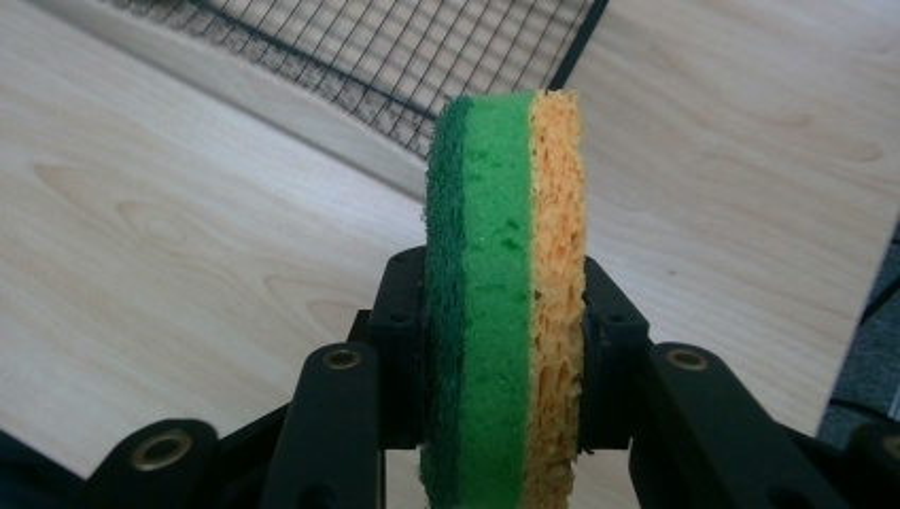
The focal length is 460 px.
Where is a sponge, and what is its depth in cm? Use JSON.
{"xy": [504, 206], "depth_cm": 7.6}
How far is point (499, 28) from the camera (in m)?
0.274
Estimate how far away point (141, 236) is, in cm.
26.1
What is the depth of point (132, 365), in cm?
25.1
